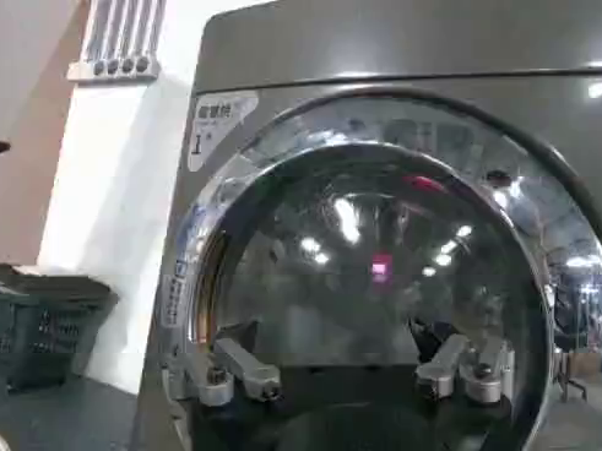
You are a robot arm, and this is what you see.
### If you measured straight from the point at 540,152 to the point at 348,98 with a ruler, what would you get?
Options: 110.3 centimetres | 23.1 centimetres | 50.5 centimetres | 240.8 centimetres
23.1 centimetres

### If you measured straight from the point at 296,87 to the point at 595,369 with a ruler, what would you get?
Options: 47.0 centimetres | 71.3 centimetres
47.0 centimetres

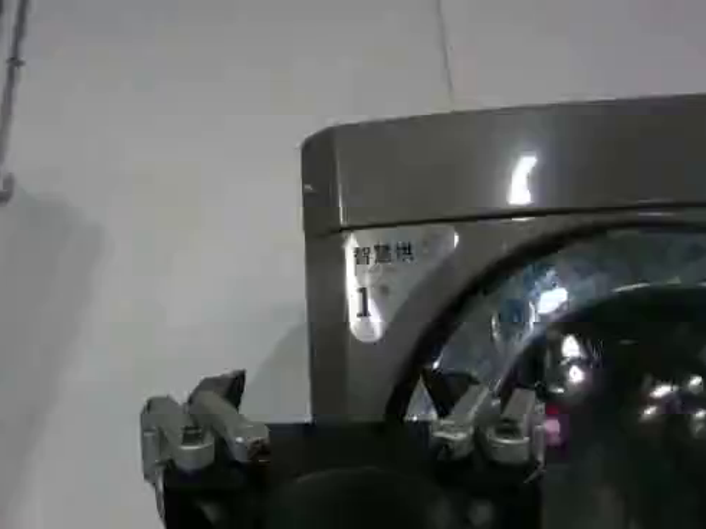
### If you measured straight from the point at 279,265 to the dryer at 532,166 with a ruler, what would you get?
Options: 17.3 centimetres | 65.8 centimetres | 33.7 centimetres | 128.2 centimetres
65.8 centimetres

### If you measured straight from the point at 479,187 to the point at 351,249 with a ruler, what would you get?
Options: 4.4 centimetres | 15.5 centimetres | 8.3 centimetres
15.5 centimetres

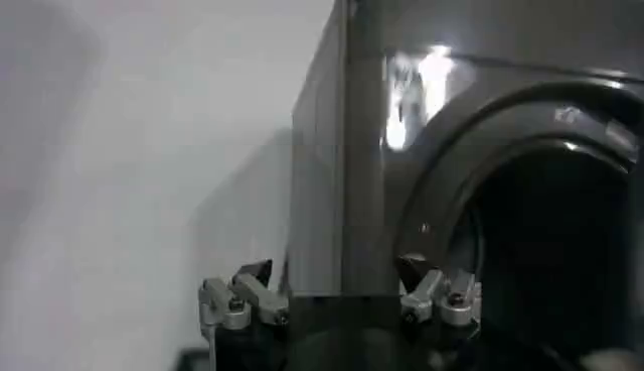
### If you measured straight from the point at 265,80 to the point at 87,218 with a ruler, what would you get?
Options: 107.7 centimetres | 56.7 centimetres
56.7 centimetres

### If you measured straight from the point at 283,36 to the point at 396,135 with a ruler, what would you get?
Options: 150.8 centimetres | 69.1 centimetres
69.1 centimetres

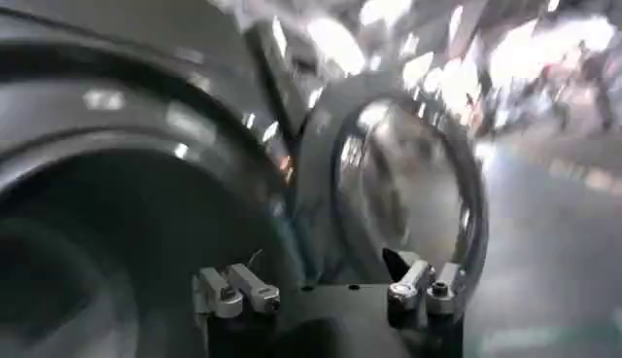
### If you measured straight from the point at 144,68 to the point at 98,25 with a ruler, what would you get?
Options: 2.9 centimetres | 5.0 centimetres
5.0 centimetres

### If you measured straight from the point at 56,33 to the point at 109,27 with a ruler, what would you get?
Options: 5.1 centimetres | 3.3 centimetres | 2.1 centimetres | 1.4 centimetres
5.1 centimetres

